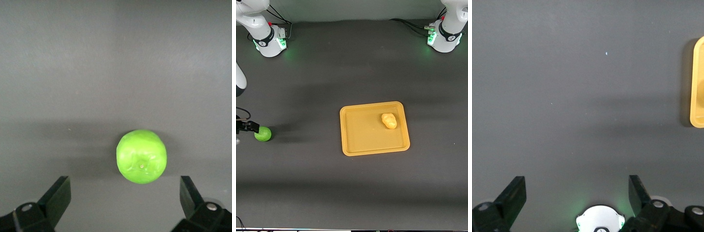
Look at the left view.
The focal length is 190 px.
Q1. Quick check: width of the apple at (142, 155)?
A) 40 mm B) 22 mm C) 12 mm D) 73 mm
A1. D

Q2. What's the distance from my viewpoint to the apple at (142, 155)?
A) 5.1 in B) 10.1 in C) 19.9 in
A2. B

